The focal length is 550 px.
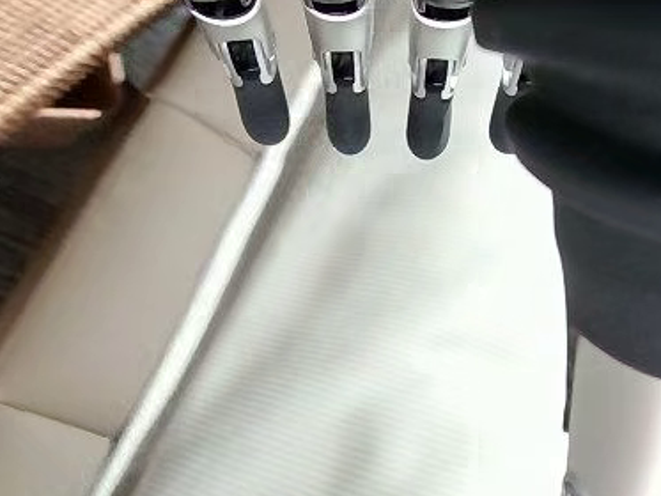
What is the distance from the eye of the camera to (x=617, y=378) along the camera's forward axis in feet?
0.27

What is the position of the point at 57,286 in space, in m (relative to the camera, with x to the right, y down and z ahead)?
(-0.169, 0.025, 0.368)

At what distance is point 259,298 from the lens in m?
0.38

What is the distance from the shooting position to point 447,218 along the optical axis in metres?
0.36

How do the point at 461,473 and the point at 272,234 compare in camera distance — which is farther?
the point at 272,234

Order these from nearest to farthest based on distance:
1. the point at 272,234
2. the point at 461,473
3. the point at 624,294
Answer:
1. the point at 624,294
2. the point at 461,473
3. the point at 272,234

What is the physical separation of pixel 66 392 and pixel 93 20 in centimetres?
28.5

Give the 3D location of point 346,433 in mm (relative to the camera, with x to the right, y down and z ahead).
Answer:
(10, 102, 303)

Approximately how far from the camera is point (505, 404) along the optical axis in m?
0.31

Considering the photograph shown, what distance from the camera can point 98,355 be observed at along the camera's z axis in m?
0.36

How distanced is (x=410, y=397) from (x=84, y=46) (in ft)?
1.16

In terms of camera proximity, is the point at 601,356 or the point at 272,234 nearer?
the point at 601,356

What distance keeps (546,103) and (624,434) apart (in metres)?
0.06

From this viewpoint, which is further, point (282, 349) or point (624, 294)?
point (282, 349)

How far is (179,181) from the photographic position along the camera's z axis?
1.356ft

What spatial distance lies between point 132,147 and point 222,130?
6.6 centimetres

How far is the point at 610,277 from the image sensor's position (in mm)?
72

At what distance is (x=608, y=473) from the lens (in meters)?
0.09

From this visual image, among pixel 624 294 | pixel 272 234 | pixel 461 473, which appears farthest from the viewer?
pixel 272 234

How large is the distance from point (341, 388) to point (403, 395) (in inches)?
1.41

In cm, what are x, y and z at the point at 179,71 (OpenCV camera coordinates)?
(-11.4, -13.6, 45.0)

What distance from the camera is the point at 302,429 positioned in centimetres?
31.0

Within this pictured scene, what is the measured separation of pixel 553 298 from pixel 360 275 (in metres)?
0.13
